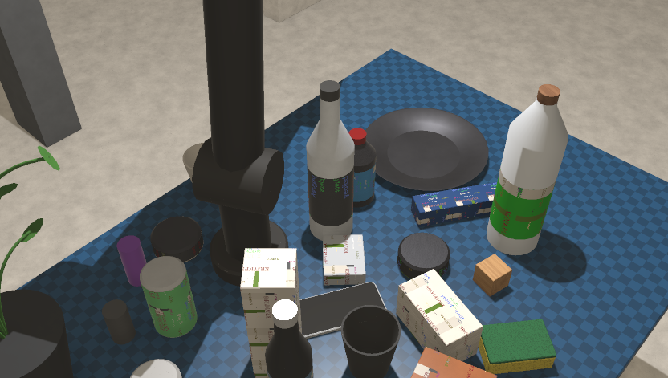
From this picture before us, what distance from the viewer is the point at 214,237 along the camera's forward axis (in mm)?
1170

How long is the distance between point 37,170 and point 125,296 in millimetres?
1526

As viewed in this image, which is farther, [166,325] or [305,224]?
[305,224]

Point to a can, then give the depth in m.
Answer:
[177, 238], 1.168 m

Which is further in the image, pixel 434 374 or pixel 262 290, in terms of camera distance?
pixel 434 374

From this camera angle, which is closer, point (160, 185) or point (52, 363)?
point (52, 363)

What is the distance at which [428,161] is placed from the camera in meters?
1.348

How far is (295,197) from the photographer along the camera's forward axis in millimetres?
1287

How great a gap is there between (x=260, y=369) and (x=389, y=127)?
0.603 metres

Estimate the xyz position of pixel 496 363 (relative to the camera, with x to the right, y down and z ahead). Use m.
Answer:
(0.233, 0.251, 1.002)

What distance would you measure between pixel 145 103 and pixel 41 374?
1953 millimetres

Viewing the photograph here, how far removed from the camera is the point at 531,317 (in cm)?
109.3

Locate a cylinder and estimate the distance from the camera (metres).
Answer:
(132, 258), 1.093 metres

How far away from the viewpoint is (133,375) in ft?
2.909

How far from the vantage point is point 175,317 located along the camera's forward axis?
1032 mm

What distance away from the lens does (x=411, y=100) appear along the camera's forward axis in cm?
149.3

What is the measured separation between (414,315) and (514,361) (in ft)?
0.508

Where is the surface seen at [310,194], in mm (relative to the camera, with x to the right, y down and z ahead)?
(-39, 9, 1156)

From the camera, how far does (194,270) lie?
1.165m
